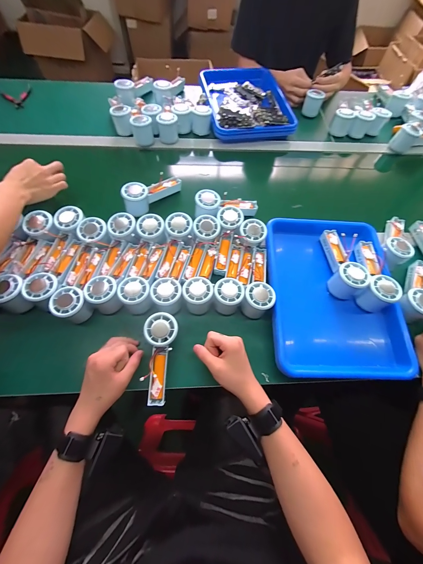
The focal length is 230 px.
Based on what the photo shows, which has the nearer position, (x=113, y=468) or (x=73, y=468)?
(x=73, y=468)

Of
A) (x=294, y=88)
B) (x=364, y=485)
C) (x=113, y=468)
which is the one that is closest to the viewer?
(x=113, y=468)

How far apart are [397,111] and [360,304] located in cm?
79.9

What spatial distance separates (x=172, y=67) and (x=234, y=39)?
1.00 metres

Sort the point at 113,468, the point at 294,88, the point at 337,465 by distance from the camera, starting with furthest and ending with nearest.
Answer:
the point at 294,88
the point at 337,465
the point at 113,468

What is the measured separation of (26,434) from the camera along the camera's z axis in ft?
1.69

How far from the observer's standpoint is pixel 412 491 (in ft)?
1.21

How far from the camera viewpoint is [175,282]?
1.430ft

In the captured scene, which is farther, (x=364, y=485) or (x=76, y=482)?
(x=364, y=485)

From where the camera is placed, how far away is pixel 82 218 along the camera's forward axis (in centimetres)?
48.3

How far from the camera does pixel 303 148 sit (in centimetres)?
74.7

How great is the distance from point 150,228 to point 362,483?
30.78 inches

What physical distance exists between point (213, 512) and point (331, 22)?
4.764 ft

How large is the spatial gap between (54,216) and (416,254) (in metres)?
0.84

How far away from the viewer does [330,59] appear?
3.016 feet

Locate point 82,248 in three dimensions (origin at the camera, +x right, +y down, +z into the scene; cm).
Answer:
(-26.9, -7.0, 48.1)

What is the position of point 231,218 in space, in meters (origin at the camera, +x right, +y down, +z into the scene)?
(0.043, -0.139, 0.504)

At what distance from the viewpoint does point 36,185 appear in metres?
0.48

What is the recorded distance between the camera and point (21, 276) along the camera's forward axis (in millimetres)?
447

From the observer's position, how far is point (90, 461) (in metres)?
0.35

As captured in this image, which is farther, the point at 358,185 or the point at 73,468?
the point at 358,185

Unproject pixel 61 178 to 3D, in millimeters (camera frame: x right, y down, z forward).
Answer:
(-346, -239, 535)

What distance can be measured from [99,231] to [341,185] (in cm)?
104.8
